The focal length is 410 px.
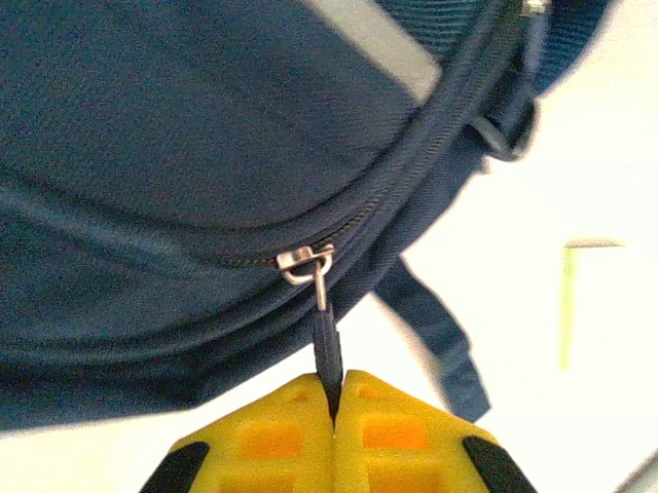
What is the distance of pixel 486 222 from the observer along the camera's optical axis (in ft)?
0.722

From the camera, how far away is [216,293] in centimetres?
14.6

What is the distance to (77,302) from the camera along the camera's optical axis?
129 millimetres

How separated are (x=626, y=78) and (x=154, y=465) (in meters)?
0.336

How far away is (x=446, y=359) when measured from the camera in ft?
0.705

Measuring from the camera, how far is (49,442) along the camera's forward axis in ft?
0.507

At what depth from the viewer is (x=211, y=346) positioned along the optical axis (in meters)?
0.158

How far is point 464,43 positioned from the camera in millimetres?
153

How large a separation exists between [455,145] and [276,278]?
102mm

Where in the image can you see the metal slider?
(306, 264)

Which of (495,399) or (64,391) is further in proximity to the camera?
(495,399)

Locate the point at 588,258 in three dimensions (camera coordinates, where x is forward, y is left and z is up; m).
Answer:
(0.242, -0.156, -0.009)

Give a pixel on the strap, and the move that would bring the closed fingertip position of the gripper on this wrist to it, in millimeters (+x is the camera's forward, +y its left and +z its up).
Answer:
(438,340), offset (118, -55, -16)

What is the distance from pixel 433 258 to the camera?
0.687 feet

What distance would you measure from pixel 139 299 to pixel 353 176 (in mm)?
85

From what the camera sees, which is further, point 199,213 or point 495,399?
point 495,399

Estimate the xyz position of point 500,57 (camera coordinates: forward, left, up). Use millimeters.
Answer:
(158, -67, 74)

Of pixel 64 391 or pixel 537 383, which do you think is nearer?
pixel 64 391

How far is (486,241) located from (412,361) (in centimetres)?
7.6
